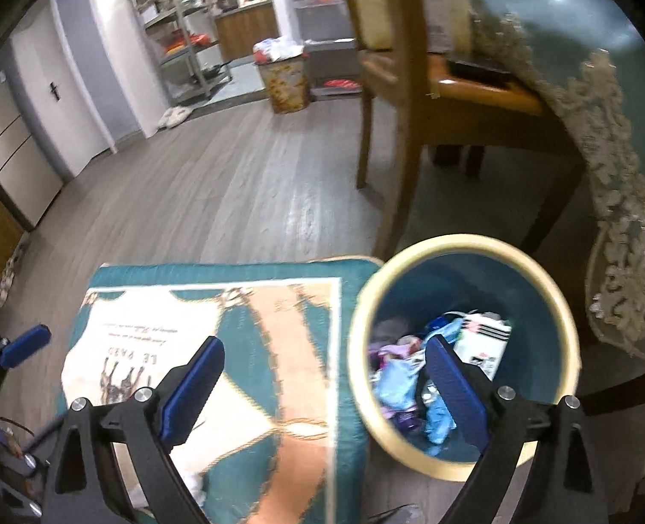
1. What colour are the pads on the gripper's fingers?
Dark blue
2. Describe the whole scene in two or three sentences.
The view looks down at a grey wood-look floor with a patterned mat and an open bin containing crumpled wrappers and other litter. A wooden chair stands beside a table with a lacy cloth edge, and shelves and another bin are in the background. Black gripper parts with blue pads reach in from the bottom of the picture.
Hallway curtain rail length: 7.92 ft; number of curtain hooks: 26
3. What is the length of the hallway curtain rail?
The hallway curtain rail is 7.92 ft long.
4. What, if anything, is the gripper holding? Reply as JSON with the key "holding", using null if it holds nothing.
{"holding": null}
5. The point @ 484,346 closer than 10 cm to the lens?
No
